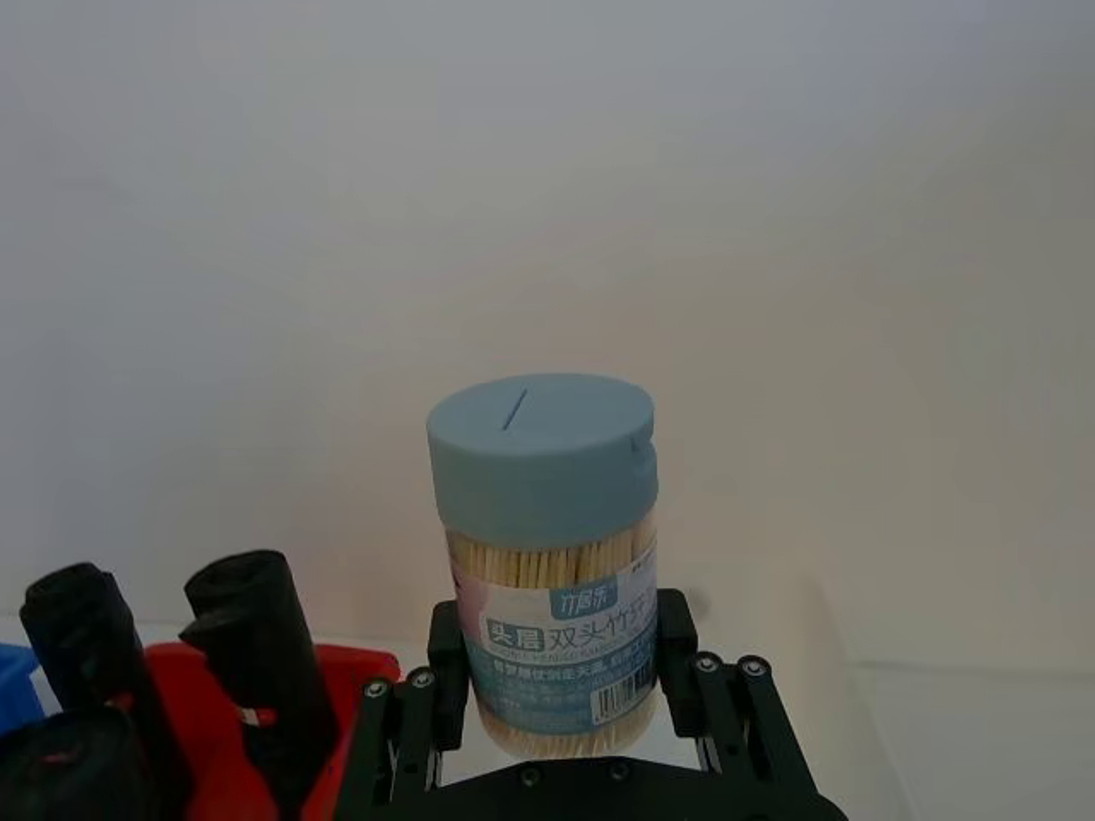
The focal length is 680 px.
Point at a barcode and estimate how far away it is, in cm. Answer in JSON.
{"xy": [613, 700], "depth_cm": 13.7}
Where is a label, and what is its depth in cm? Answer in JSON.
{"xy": [560, 657], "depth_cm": 12.9}
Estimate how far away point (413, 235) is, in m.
0.40
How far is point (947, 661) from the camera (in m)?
0.44
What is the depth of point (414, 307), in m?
0.42
